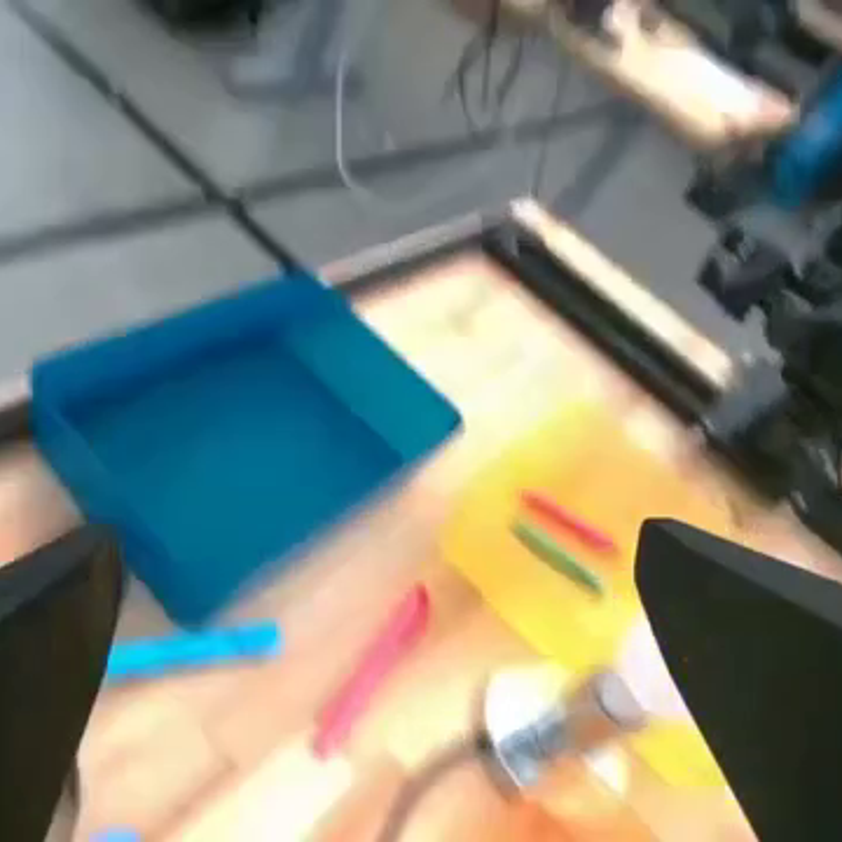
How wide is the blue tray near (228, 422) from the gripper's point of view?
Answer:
0.180 m.
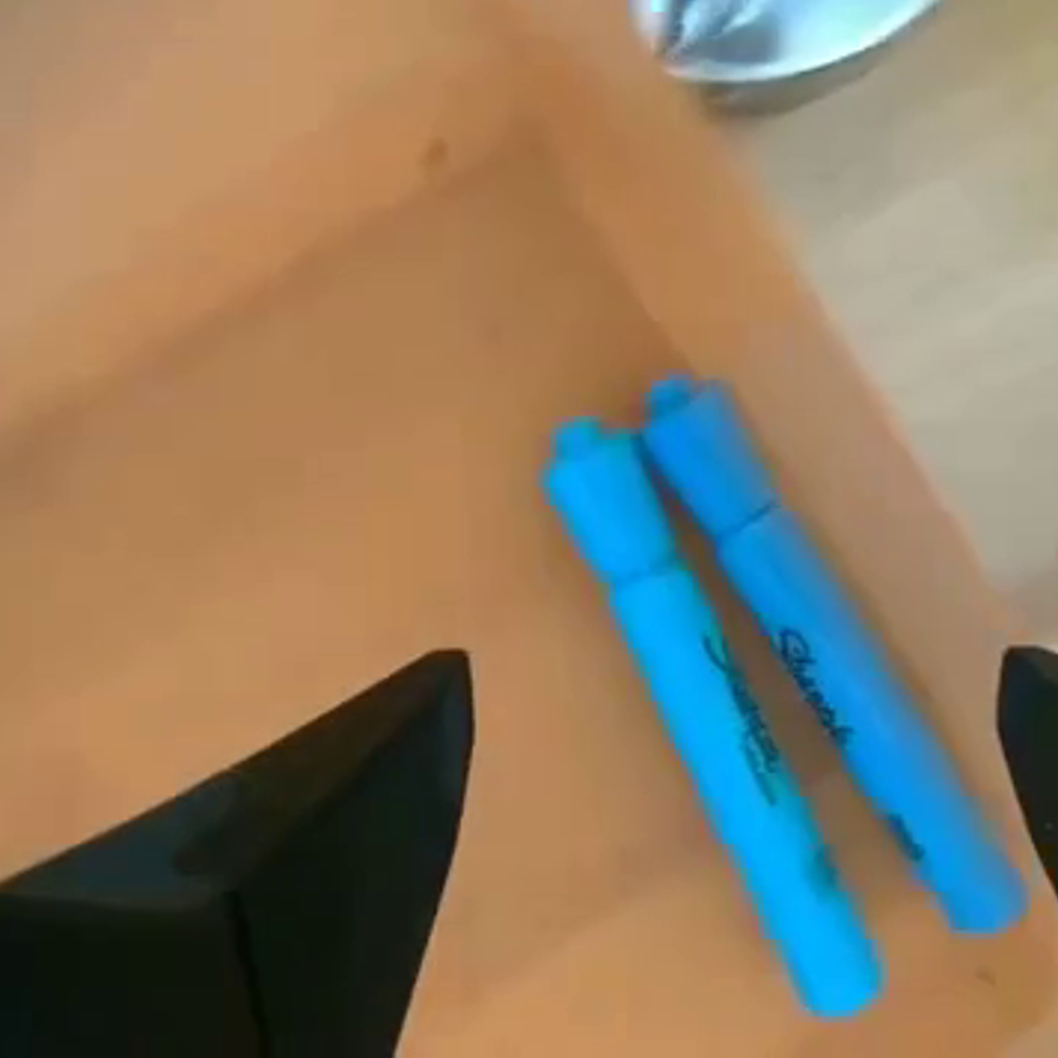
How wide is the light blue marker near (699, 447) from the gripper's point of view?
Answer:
0.016 m.
